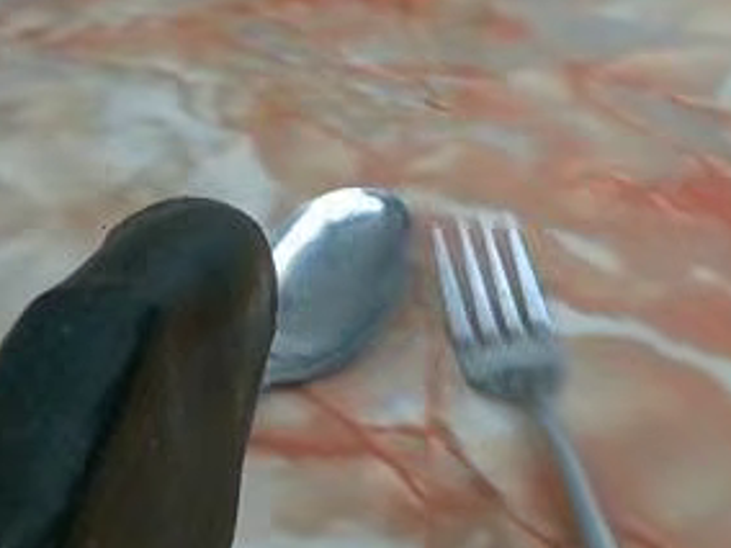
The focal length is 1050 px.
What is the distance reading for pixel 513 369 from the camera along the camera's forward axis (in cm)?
24.6

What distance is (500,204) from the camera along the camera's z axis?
306mm

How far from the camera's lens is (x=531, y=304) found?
0.864 feet

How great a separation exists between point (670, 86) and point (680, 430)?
169 mm

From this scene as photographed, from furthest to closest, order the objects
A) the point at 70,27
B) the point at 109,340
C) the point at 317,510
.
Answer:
the point at 70,27, the point at 317,510, the point at 109,340

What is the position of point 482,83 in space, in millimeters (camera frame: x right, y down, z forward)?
(42, -69, 368)

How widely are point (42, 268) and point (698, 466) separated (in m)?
0.192

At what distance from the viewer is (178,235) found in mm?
89

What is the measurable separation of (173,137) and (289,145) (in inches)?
1.64

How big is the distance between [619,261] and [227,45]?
20.4 centimetres

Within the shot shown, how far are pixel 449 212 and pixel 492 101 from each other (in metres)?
0.071

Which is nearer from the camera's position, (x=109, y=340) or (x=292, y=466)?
(x=109, y=340)

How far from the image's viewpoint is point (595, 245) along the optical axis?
11.24 inches

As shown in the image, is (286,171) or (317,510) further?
(286,171)

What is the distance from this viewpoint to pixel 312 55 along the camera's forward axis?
399 mm

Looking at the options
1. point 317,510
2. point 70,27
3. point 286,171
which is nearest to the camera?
point 317,510

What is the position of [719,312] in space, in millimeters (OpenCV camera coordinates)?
(91, 10, 257)

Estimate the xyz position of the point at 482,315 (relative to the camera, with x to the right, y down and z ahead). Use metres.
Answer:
(0.030, 0.010, 0.261)

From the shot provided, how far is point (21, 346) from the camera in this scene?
0.232 ft

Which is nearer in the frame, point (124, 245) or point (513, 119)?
point (124, 245)

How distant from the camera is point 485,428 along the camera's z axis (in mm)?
235

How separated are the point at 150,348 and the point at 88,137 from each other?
310mm

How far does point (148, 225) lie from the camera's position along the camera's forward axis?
0.301ft
